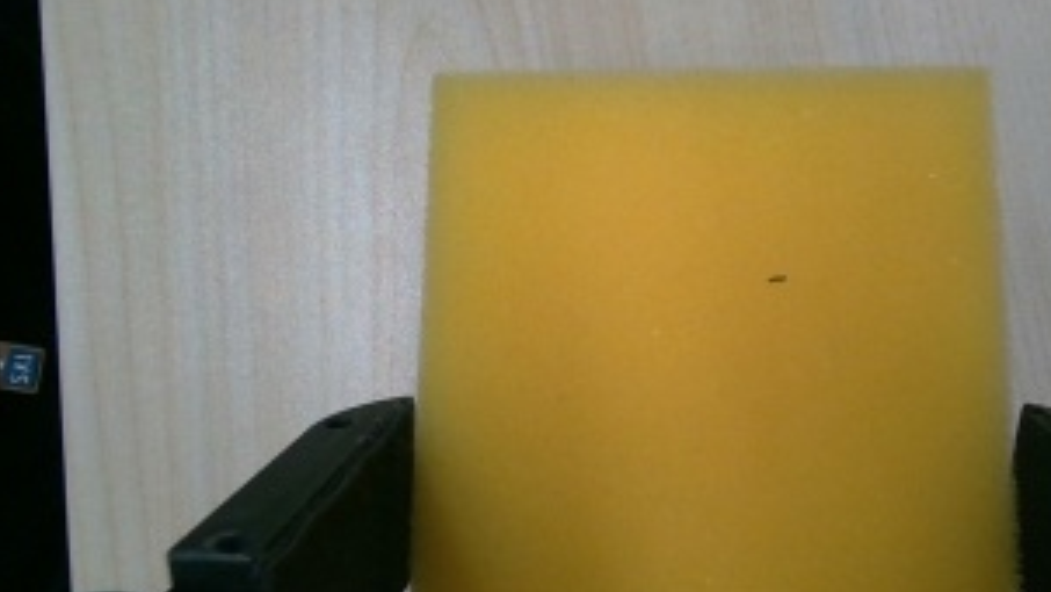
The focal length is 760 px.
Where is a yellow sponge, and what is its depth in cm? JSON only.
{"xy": [715, 569], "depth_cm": 7.4}
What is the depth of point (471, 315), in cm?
7.5
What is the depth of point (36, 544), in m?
0.218
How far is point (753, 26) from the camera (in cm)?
13.2
